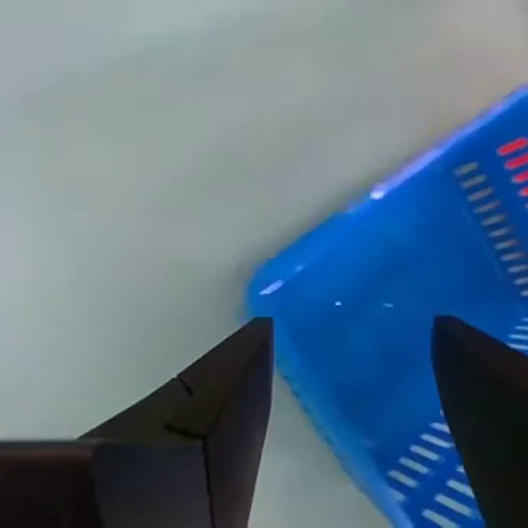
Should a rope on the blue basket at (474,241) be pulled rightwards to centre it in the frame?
No

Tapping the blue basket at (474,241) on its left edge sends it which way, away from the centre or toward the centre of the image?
Away from the centre

